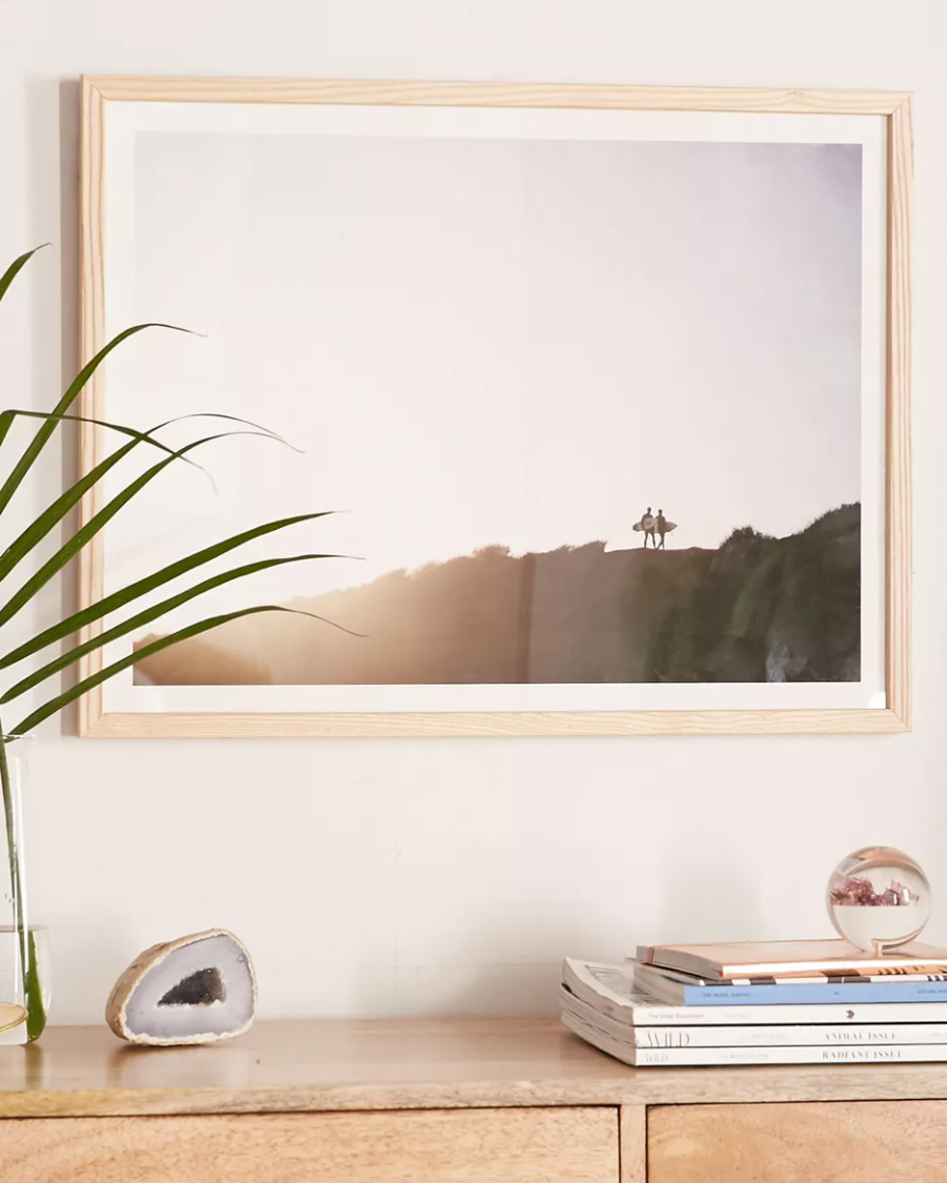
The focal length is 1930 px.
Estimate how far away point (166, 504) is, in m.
1.513
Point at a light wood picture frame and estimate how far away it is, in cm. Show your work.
Pixel: (570, 113)
Edges: (85, 266), (908, 509)
Apparent size = sqrt((908 - 85)**2 + (509 - 266)**2) = 858 px
Actual size ~ 67.7 cm
Depth = focal length * actual size / apparent size = 1930 * 67.7 / 858 = 152.3 cm
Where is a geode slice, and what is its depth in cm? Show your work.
Pixel: (185, 992)
Edges: (105, 1019), (253, 971)
Apparent size = sqrt((253 - 105)**2 + (1019 - 971)**2) = 156 px
Actual size ~ 11.0 cm
Depth = focal length * actual size / apparent size = 1930 * 11.0 / 156 = 136.1 cm
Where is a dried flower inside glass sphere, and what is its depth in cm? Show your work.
Pixel: (879, 898)
Edges: (859, 851), (898, 945)
Apparent size = sqrt((898 - 859)**2 + (945 - 851)**2) = 102 px
Actual size ~ 7.3 cm
Depth = focal length * actual size / apparent size = 1930 * 7.3 / 102 = 138.1 cm
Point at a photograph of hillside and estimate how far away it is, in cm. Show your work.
Pixel: (515, 406)
Edges: (131, 365), (859, 442)
Apparent size = sqrt((859 - 131)**2 + (442 - 365)**2) = 732 px
Actual size ~ 58.0 cm
Depth = focal length * actual size / apparent size = 1930 * 58.0 / 732 = 152.9 cm
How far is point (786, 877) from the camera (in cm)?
154.2
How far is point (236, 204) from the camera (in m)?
1.521
